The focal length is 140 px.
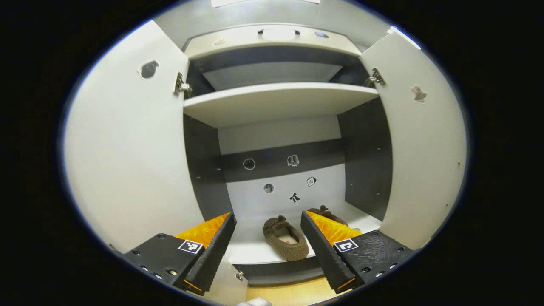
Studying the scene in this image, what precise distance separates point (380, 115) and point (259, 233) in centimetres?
55.0

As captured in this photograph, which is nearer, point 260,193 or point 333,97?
point 333,97

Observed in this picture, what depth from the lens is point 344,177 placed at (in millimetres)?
487

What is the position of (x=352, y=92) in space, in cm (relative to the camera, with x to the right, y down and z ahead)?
(18.0, -15.4, 23.1)

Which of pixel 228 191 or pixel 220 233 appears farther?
pixel 228 191

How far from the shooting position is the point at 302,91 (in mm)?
230

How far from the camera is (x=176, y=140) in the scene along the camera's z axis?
186 mm

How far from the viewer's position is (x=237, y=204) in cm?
46.6

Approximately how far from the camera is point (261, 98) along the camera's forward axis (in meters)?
0.24

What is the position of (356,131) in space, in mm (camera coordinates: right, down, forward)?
(278, -85, 374)

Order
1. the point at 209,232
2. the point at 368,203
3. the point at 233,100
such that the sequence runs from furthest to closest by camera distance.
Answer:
the point at 368,203 → the point at 233,100 → the point at 209,232

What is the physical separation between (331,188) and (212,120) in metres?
0.50

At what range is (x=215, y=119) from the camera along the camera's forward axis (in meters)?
0.33

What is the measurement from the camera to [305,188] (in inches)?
18.99

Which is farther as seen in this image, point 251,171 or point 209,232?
point 251,171

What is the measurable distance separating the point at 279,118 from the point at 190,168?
31.9cm

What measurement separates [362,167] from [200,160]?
1.562ft

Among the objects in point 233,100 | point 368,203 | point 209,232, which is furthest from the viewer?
point 368,203

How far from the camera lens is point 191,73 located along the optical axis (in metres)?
0.23

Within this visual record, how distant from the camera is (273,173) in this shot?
0.47 m

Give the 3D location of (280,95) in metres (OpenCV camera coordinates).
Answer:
(0.018, -0.129, 0.240)

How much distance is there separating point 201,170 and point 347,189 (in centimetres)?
52.2

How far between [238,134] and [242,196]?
253mm
